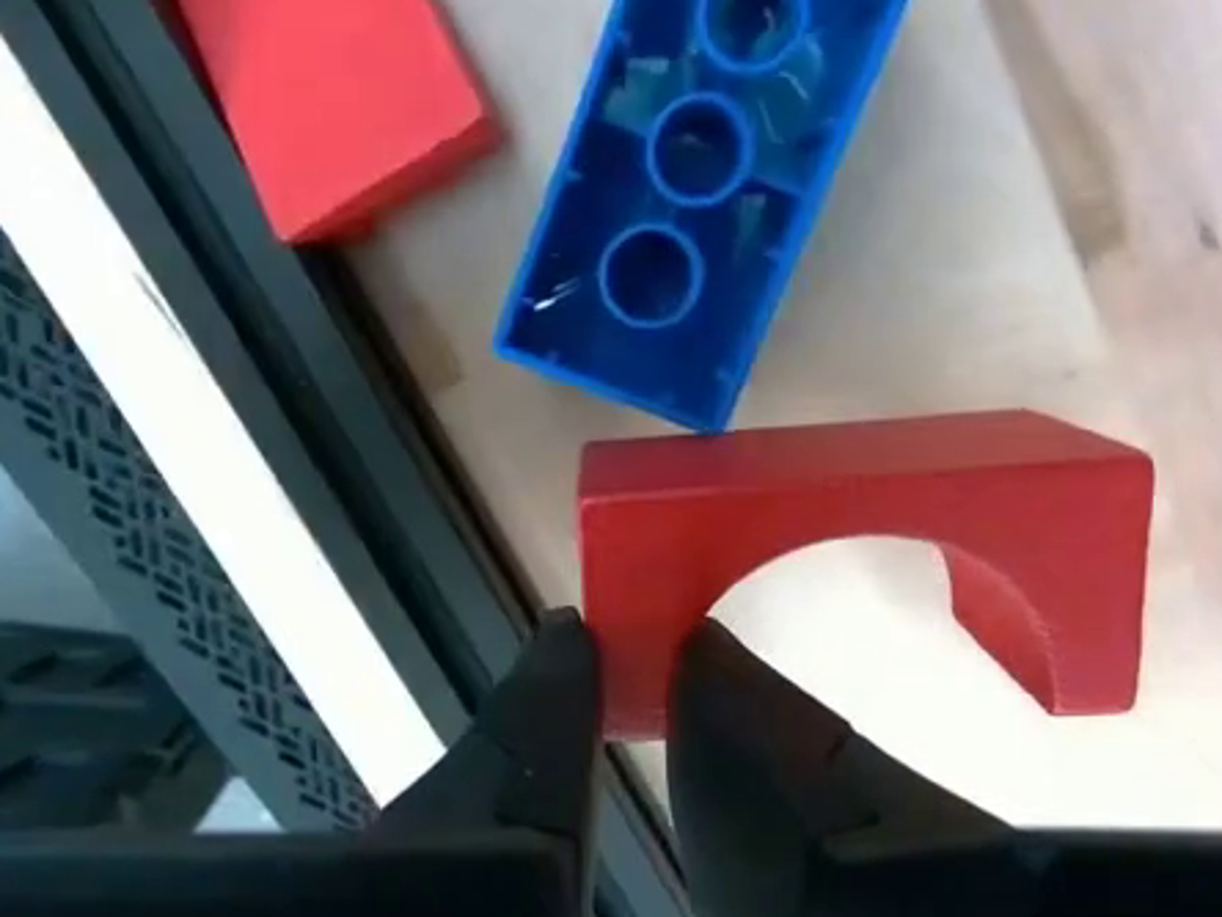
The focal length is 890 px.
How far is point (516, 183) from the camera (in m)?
0.132
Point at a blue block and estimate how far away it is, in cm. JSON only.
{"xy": [736, 70], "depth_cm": 10.7}
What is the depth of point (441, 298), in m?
0.138
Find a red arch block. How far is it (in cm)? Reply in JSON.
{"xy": [1005, 486], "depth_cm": 9.2}
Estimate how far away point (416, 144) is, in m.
0.110
